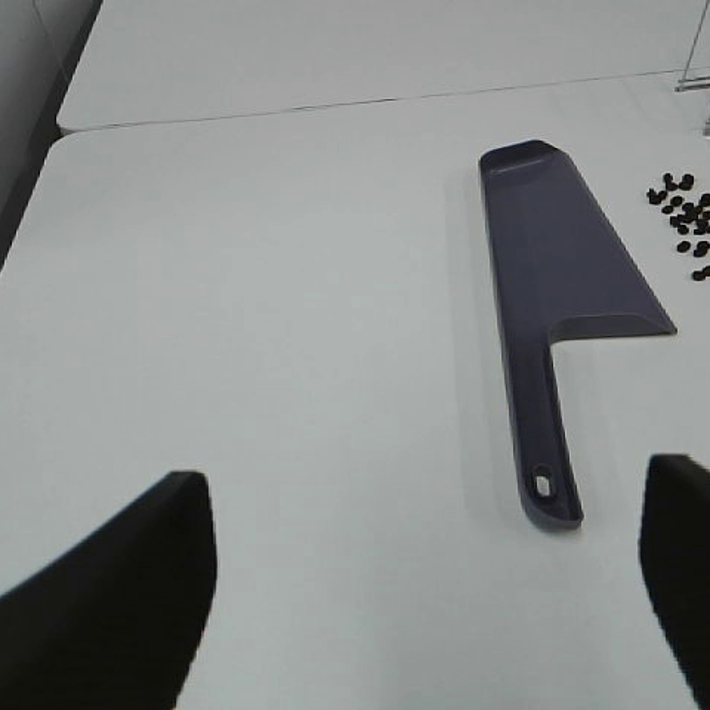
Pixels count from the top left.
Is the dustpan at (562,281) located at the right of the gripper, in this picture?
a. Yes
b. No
a.

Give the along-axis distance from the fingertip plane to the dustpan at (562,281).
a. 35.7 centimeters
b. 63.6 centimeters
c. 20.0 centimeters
a.

